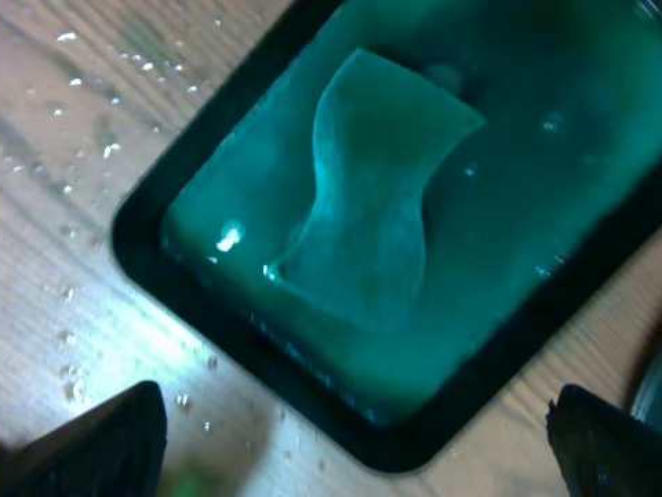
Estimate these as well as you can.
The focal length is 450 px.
Prompt: Which direction, left or right, aligns the end effector with the sponge at 390,124? Answer in JSON.
Response: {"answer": "right"}

Prompt: How much do I need to move up or down, in my own frame, to center the gripper on the sponge at 390,124, in centimetres? Round it. Answer in JSON. Use signs: + is down.
Response: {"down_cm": -3}

Prompt: How far ahead along the tool axis is the sponge at 390,124 from the TCP, in centimetres? Round it. Answer in JSON.
Response: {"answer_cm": 13}

